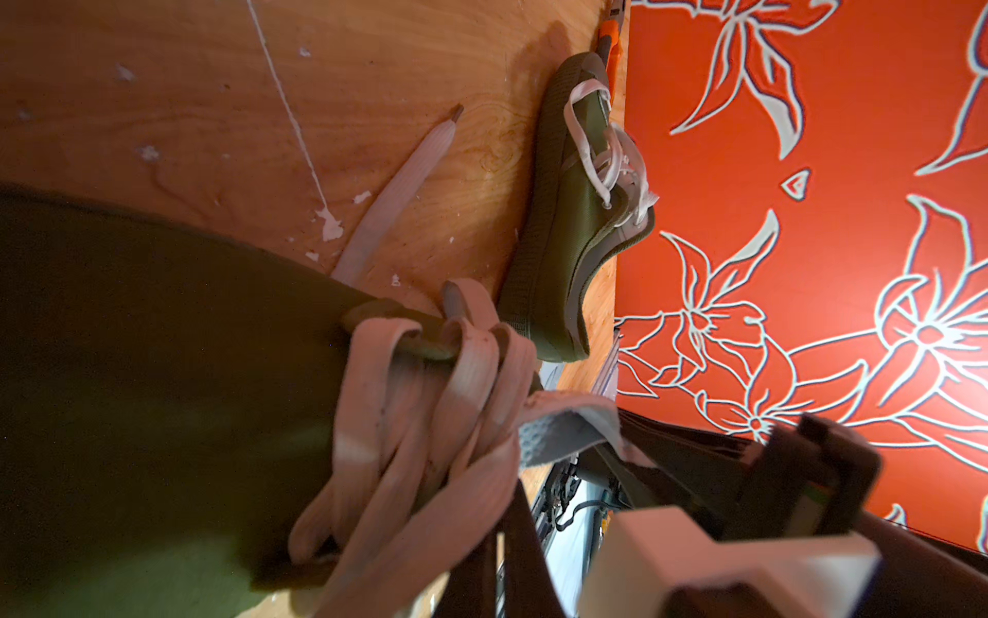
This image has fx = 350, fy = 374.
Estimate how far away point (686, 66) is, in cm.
56.4
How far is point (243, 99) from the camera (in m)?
0.116
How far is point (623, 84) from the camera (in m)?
0.532
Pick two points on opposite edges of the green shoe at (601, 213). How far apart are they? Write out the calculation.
Actual span: about 10.7 cm
Edges: (533, 198), (653, 225)
Span in pixels = sqrt((653 - 533)^2 + (225 - 198)^2) = 123 px
